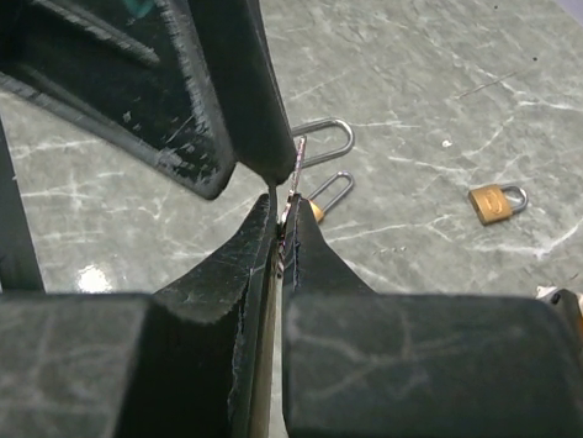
* **camera range to the brass padlock seen at <492, 205>:** 48.9 cm
* **width of the brass padlock seen at <492, 205> in scene:** 3.7 cm
